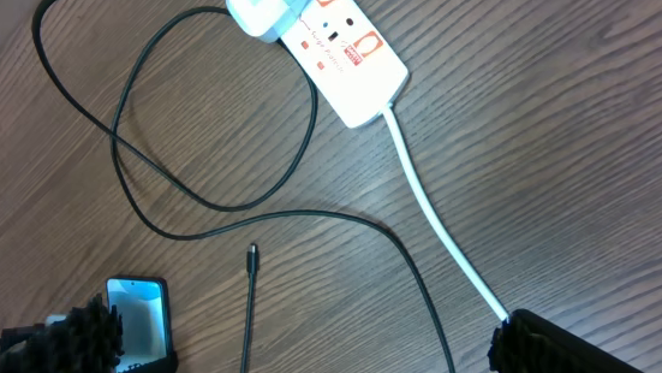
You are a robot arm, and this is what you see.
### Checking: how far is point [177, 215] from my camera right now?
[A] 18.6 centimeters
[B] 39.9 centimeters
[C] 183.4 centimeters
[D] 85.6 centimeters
B

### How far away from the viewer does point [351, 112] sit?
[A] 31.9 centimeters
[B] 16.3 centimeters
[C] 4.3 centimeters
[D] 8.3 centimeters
A

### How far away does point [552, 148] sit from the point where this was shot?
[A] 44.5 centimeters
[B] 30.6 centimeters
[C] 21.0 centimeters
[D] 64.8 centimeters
B

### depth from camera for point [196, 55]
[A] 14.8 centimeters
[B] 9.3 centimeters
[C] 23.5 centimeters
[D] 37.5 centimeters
D

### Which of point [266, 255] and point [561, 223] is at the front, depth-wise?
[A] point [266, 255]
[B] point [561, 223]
B

